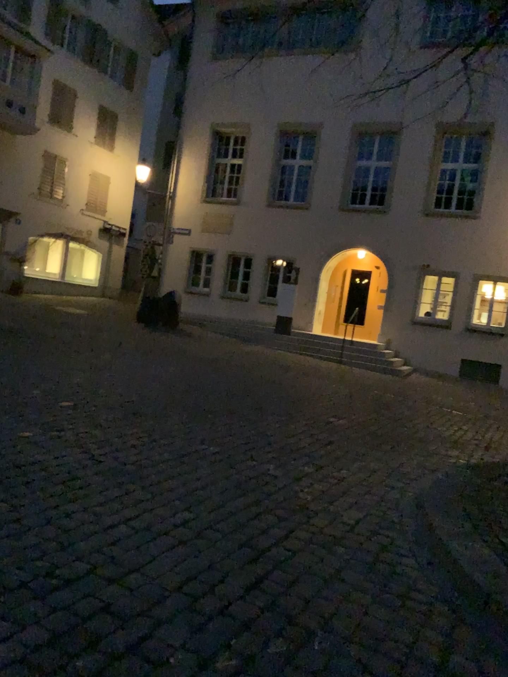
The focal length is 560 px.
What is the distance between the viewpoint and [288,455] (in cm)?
498

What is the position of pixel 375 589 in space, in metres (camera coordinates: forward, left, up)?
(2.74, -0.60, -1.26)

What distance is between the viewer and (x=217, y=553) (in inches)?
113

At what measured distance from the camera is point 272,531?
129 inches

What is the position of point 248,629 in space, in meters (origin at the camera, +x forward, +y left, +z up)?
(2.27, 0.02, -1.21)

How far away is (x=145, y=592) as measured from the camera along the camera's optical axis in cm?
240

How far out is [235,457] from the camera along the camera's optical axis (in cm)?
463

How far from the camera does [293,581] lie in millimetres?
2705

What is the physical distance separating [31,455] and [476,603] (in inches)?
112

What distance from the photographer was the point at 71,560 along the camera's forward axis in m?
2.56

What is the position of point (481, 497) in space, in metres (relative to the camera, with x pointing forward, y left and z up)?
(4.06, -1.65, -1.20)

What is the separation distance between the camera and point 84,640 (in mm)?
2033

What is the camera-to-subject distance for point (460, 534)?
3443mm

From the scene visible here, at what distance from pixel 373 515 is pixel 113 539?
1.77 m
